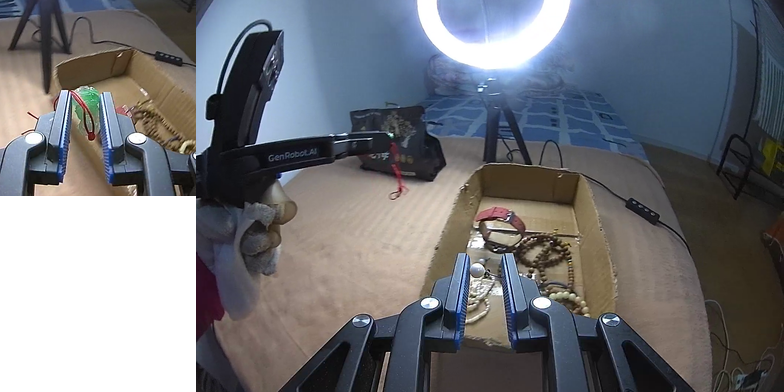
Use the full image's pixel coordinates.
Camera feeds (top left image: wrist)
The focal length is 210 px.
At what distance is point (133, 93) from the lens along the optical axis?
1.239ft

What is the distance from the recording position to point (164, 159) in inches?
3.02

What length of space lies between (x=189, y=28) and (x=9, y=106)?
1.46m

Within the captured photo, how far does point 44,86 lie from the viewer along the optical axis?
34.5 cm

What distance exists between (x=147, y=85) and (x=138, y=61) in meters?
0.05

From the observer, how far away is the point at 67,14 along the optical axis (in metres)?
0.52

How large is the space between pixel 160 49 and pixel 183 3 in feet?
5.25

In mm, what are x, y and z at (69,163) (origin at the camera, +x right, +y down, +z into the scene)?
(-35, 89, 273)

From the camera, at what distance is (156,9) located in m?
1.51

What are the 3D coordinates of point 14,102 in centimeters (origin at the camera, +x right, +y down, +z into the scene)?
(-13.0, 1.1, 31.5)

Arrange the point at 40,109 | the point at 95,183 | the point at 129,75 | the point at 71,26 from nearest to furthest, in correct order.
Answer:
the point at 95,183
the point at 40,109
the point at 129,75
the point at 71,26

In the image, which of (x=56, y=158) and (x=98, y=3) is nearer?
(x=56, y=158)

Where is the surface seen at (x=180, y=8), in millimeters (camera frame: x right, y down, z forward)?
(741, -739, 1640)

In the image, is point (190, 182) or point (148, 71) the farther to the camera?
point (148, 71)

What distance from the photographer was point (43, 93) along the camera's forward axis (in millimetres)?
342

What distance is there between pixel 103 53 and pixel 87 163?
0.17 metres

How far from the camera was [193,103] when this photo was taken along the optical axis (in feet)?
1.03

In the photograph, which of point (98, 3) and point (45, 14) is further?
point (98, 3)

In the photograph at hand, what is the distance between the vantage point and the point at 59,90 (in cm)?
27.1

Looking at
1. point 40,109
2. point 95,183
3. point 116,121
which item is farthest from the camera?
point 40,109

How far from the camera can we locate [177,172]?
7.6 centimetres

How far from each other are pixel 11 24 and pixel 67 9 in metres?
0.19

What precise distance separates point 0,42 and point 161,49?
38.0cm
